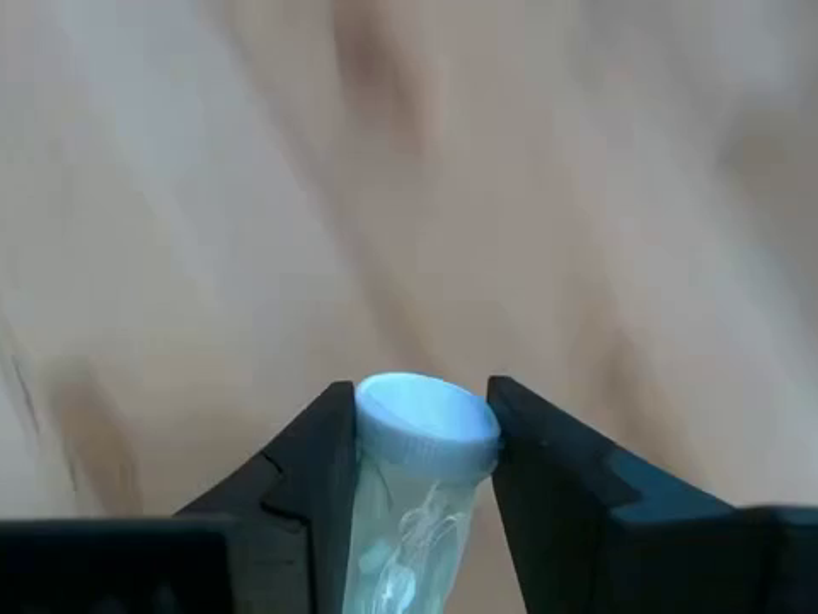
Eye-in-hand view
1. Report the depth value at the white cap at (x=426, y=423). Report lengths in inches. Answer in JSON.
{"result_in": 3.6}
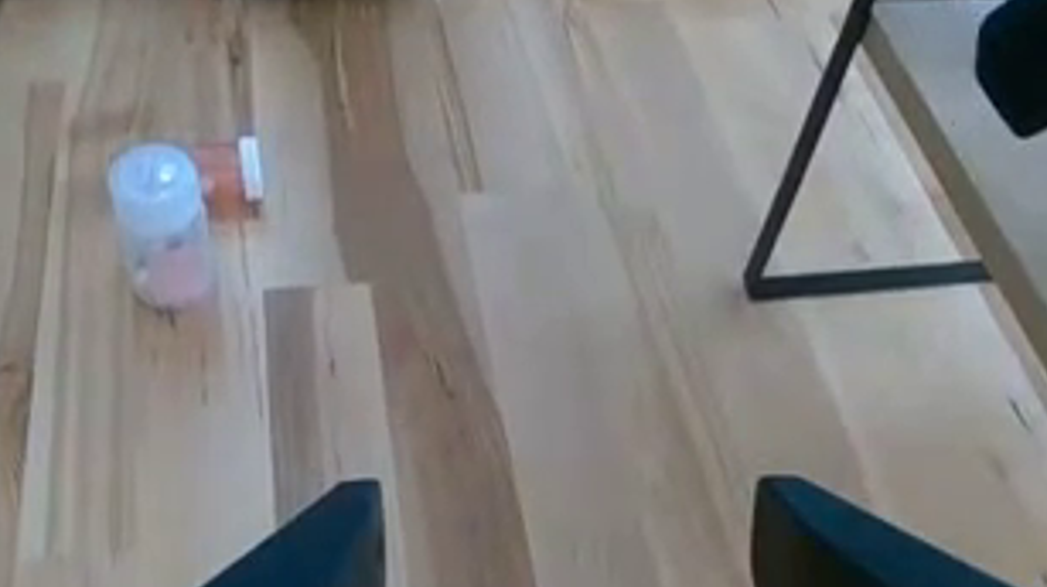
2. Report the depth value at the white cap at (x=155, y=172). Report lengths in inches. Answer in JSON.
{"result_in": 16.2}
